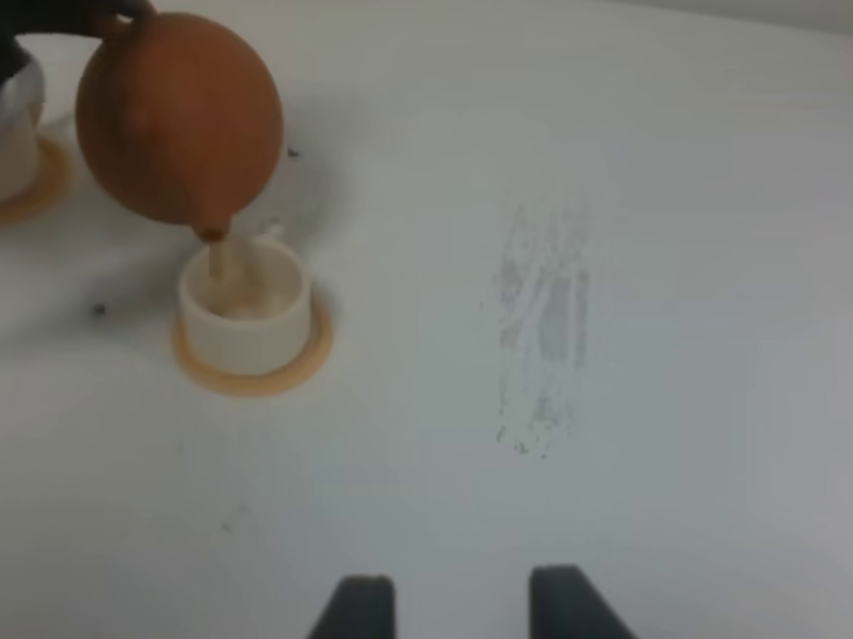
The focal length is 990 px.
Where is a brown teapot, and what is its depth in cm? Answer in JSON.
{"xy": [180, 118], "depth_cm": 37.0}
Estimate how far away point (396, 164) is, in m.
0.565
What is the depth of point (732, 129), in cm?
61.3
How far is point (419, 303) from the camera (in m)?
0.496
